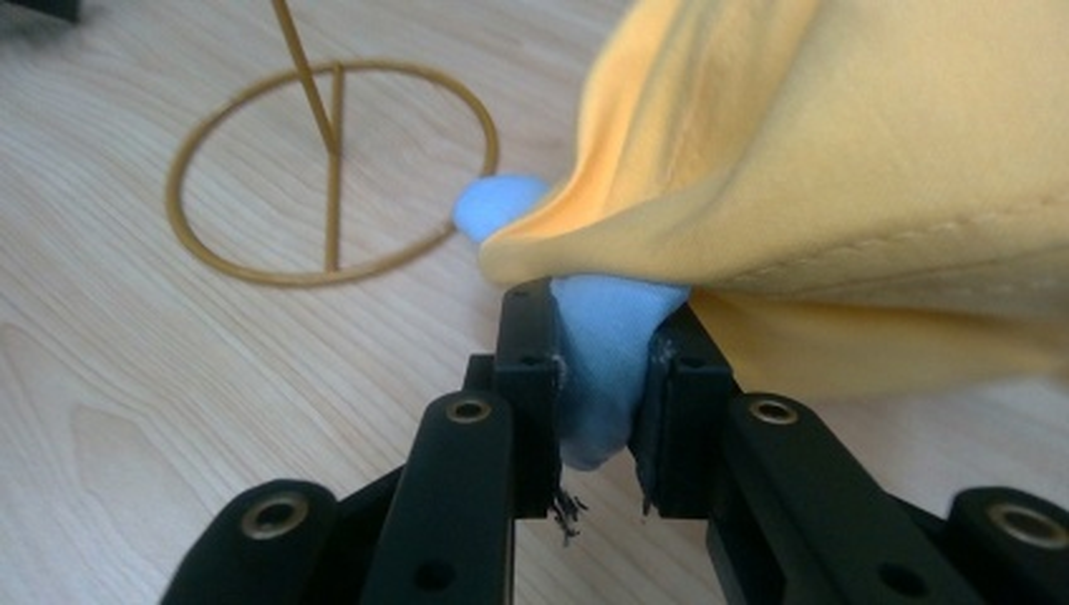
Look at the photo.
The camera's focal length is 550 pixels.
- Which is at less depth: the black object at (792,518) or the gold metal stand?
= black object
